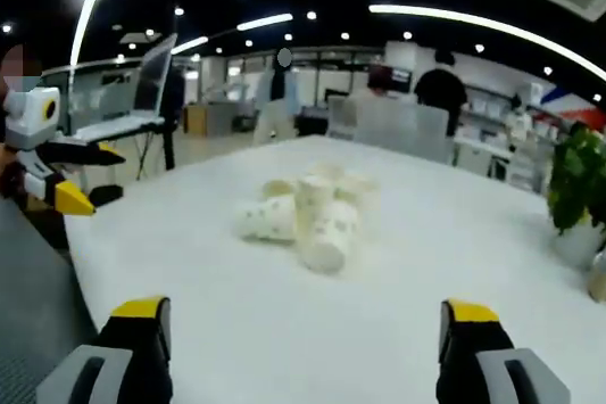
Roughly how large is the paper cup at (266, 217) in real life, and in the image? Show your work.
Actual span ≈ 8.8 cm
Edge pixels: (235, 217), (295, 217)
Apparent span = 295 - 235 = 60 px
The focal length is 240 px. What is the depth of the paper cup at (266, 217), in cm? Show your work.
Distance from the camera = focal length · actual span / apparent span = 240 · 8.8 / 60 = 35.2 cm
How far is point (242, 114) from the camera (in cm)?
544.0
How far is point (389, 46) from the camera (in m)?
4.293
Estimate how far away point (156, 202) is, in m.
0.441
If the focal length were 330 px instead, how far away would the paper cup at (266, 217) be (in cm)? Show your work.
Distance from the camera = focal length · actual span / apparent span = 330 · 8.8 / 60 = 48.4 cm
